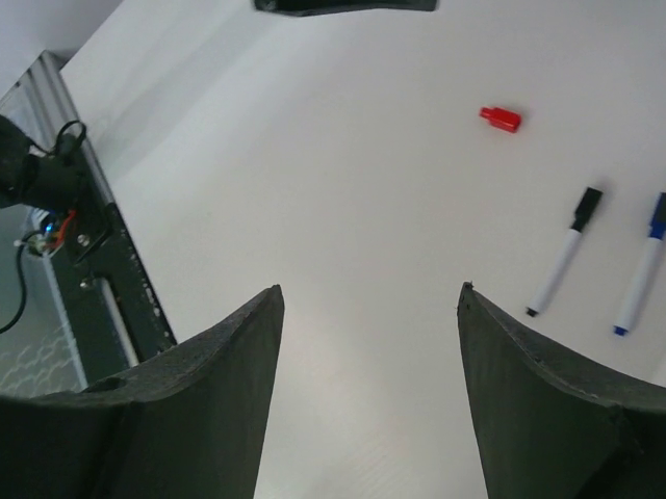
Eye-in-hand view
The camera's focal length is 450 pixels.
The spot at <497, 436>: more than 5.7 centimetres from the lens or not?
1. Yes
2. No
1

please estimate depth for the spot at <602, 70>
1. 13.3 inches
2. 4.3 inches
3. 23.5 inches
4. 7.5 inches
1

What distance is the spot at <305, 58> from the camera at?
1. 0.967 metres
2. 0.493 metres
2

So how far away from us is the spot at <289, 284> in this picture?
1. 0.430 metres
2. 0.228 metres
1

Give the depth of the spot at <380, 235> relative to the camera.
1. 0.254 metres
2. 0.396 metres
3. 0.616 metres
2

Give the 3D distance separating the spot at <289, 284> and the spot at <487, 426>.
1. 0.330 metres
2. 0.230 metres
1

